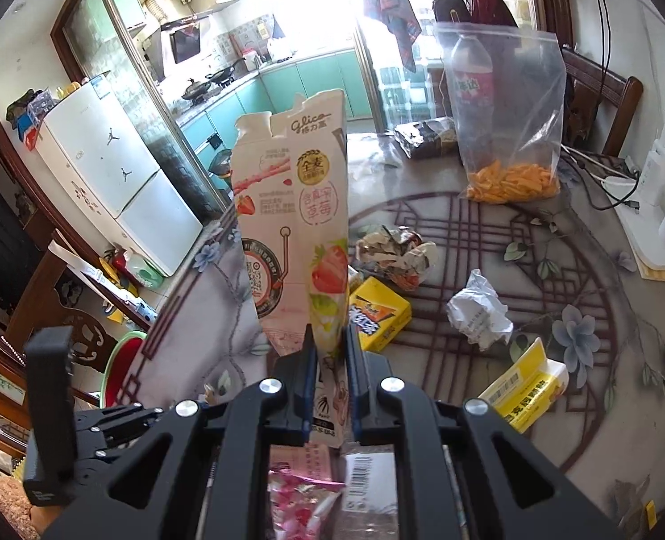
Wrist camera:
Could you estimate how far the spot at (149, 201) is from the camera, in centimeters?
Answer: 146.0
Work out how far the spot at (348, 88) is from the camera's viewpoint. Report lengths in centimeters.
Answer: 211.7
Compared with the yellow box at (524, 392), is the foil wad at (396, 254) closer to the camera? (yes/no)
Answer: No.
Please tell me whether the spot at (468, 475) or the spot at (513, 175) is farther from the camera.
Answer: spot at (513, 175)
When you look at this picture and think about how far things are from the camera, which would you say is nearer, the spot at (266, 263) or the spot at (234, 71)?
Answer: spot at (266, 263)
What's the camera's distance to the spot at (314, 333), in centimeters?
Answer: 10.6
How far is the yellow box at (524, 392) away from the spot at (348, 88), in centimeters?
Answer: 262.2
